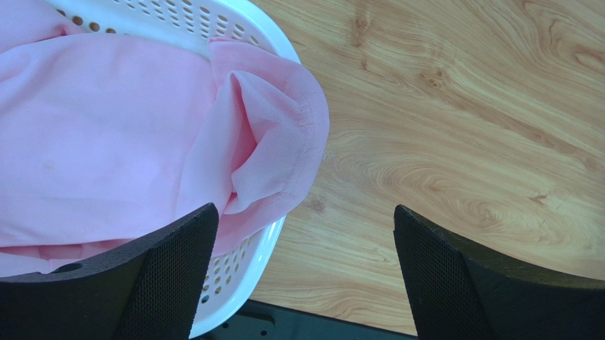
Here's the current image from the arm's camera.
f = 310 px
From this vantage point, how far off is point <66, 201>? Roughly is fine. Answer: Roughly 23cm.
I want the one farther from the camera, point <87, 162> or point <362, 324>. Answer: Farther: point <362, 324>
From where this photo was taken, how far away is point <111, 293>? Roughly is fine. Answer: 7cm or so.
